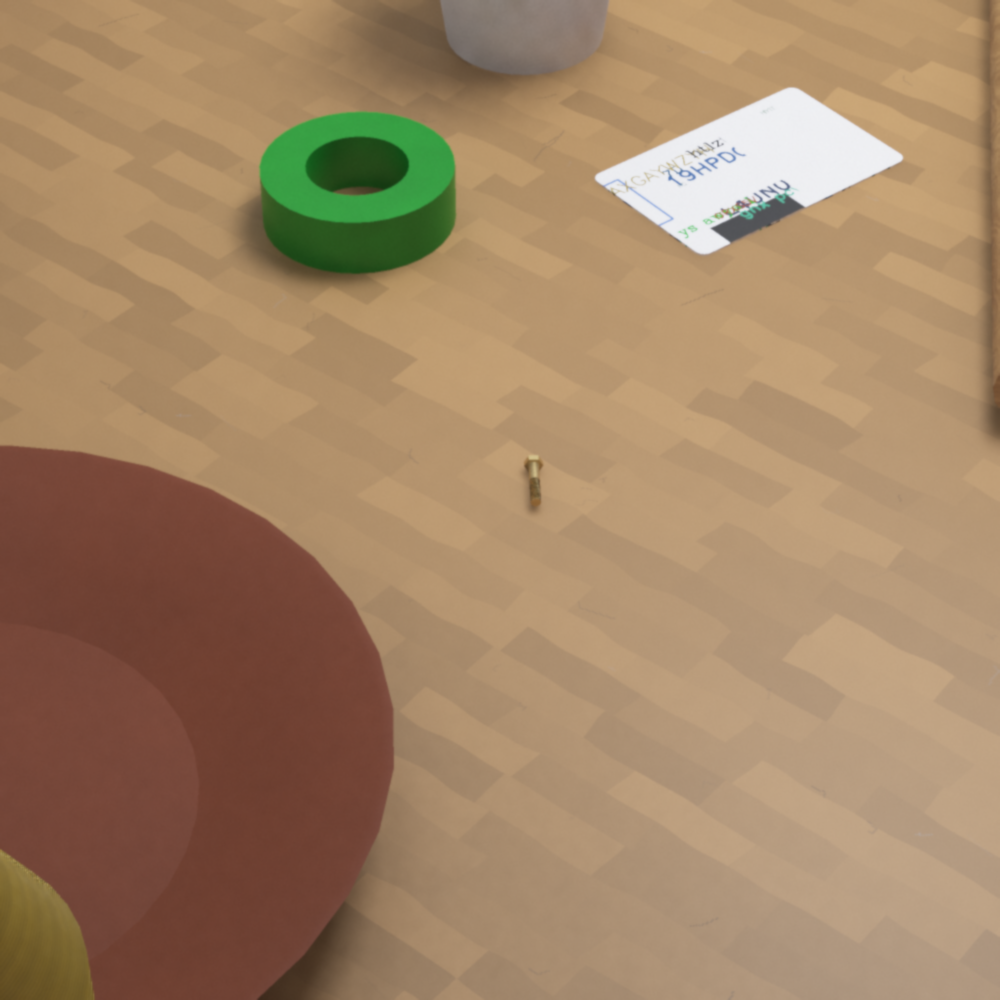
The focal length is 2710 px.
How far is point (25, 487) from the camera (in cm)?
72.0
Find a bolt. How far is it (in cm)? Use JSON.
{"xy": [534, 478], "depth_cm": 74.5}
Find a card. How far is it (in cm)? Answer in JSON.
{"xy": [747, 170], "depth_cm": 86.2}
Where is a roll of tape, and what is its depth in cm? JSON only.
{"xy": [358, 220], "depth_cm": 81.1}
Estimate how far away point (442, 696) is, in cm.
68.8
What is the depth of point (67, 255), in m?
0.83
